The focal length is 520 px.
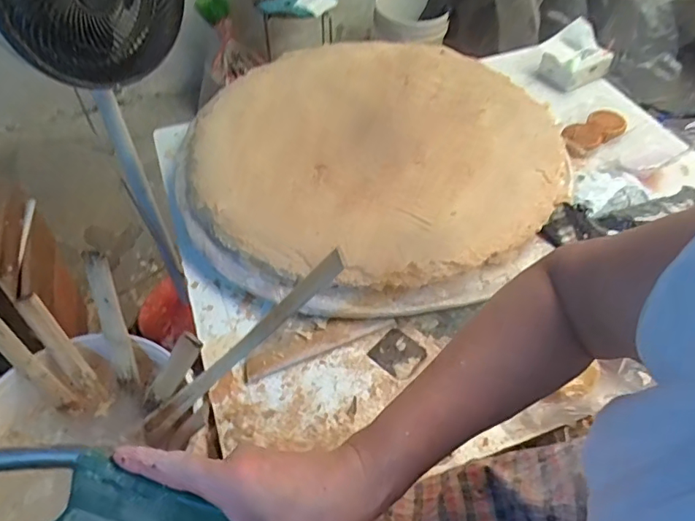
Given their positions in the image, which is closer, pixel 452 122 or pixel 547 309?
pixel 547 309

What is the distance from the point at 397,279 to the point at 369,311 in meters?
0.061

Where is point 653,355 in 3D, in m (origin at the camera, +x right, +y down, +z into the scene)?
(0.166, 0.052, 0.280)

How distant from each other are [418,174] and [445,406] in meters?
0.564

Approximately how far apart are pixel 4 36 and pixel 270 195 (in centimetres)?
41.7

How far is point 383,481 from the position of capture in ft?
1.015

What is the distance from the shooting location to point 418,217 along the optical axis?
2.551 feet

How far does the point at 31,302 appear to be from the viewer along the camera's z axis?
26.56 inches

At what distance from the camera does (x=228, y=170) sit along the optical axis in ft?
2.696

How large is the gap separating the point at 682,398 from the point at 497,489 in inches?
10.74

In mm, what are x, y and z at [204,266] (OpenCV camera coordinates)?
(-220, 10, 794)

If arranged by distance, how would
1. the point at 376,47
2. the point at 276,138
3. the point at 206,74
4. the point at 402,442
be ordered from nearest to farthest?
1. the point at 402,442
2. the point at 276,138
3. the point at 376,47
4. the point at 206,74

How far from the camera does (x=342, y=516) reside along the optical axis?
0.298 metres

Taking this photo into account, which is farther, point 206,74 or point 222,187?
point 206,74

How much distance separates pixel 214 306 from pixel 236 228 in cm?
12.2

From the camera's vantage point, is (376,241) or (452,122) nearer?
(376,241)

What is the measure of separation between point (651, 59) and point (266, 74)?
1617 mm

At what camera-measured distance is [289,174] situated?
0.839 meters

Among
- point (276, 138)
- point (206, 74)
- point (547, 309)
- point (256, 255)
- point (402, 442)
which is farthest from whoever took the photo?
point (206, 74)

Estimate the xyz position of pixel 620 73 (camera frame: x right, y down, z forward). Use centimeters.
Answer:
(98.5, -67.6, 186.4)

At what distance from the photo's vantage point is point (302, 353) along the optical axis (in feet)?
2.275

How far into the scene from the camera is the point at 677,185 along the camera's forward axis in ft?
3.029

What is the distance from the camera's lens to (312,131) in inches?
35.22
